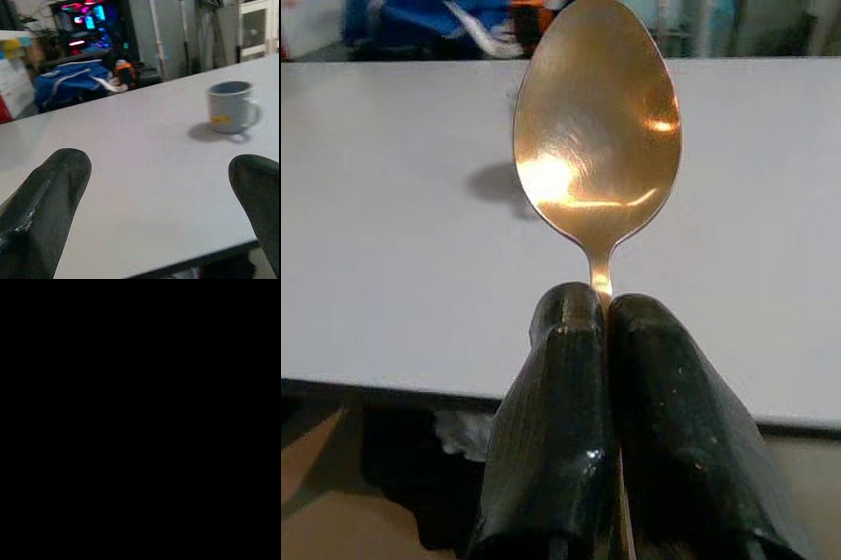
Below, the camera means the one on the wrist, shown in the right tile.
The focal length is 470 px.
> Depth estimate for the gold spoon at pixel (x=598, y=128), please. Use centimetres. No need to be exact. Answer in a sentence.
The gold spoon at pixel (x=598, y=128) is at a depth of 12 centimetres.
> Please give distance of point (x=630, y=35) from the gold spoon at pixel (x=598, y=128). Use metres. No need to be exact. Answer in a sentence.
Point (x=630, y=35) and the gold spoon at pixel (x=598, y=128) are 0.02 metres apart.
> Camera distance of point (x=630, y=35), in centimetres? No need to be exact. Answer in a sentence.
The distance between the lens and point (x=630, y=35) is 11 centimetres.
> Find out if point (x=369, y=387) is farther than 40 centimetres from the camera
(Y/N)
N.
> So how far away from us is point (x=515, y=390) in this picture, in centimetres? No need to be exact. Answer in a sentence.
The camera is separated from point (x=515, y=390) by 7 centimetres.
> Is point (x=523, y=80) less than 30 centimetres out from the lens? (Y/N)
Y.
